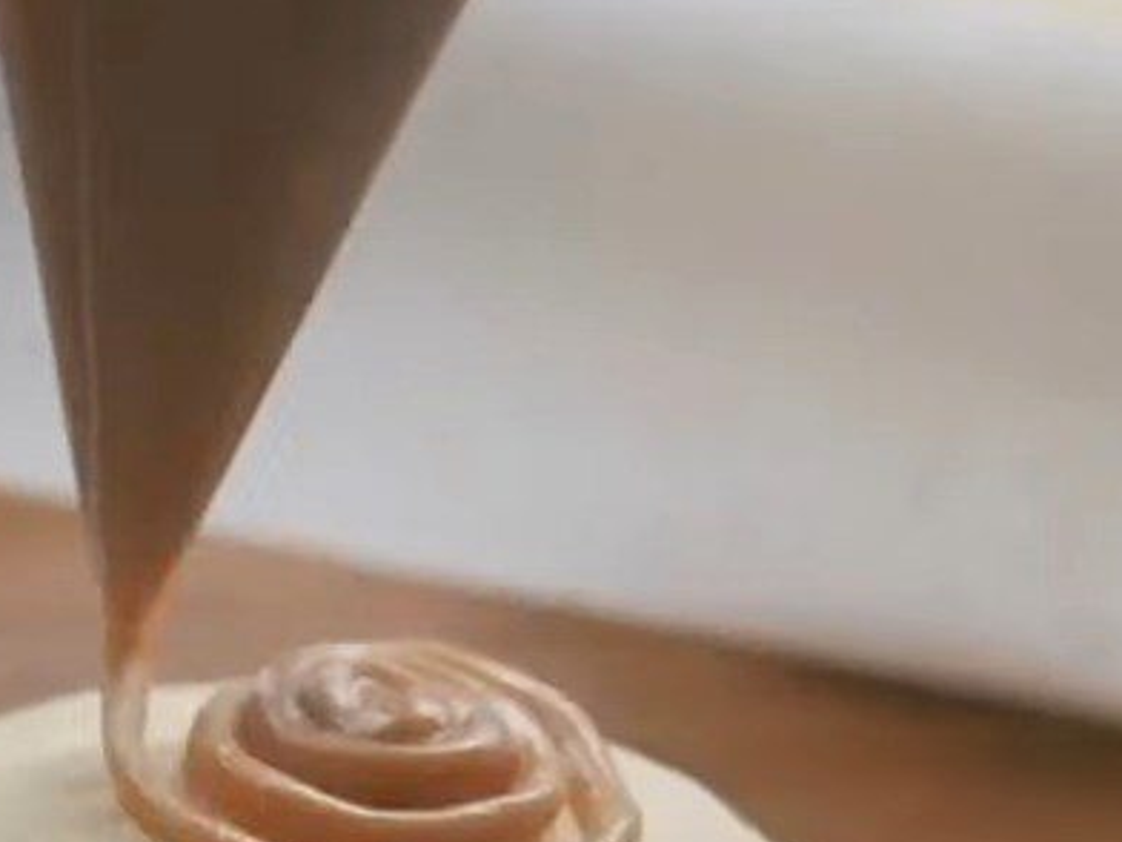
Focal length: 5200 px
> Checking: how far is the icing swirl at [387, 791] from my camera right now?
It's roughly 0.347 m from the lens.
